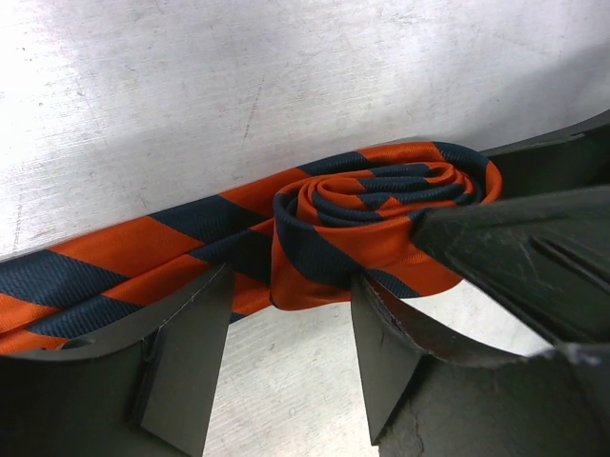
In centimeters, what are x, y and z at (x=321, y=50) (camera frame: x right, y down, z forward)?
(0.7, -6.7, 13.8)

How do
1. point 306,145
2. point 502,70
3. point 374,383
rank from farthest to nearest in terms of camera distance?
1. point 502,70
2. point 306,145
3. point 374,383

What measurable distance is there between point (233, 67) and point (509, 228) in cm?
10.5

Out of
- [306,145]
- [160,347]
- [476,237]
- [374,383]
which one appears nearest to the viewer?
[160,347]

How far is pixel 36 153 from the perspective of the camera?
114mm

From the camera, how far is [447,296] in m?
0.23

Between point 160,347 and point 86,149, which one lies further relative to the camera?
point 86,149

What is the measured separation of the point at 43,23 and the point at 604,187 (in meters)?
0.17

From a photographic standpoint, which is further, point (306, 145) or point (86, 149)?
point (306, 145)

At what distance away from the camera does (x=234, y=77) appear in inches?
5.10

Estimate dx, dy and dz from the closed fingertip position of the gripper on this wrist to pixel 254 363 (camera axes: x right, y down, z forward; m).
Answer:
(-0.019, 0.047, 0.034)

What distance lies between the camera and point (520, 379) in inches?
1.53

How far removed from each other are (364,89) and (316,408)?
0.17 meters

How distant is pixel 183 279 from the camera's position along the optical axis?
0.14m

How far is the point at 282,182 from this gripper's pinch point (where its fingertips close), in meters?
0.04

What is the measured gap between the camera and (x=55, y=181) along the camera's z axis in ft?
0.39

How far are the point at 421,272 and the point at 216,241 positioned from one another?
8.5cm

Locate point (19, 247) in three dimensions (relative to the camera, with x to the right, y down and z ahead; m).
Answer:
(-0.093, 0.005, 0.122)

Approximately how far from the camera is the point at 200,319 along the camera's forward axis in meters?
0.11

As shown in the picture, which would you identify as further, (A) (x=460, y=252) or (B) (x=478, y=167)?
(B) (x=478, y=167)

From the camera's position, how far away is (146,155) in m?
0.13

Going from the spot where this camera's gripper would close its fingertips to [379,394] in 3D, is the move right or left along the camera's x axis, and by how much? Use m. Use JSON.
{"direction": "right", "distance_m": 0.024}

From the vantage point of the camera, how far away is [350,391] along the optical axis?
22.4 cm

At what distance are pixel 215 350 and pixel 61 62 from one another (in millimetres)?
100

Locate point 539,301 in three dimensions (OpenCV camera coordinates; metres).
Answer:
(0.077, 0.022, 0.121)

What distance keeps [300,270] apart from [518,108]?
0.14 meters

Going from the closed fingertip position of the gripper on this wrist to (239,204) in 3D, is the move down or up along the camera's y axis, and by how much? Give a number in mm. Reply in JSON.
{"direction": "up", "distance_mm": 28}
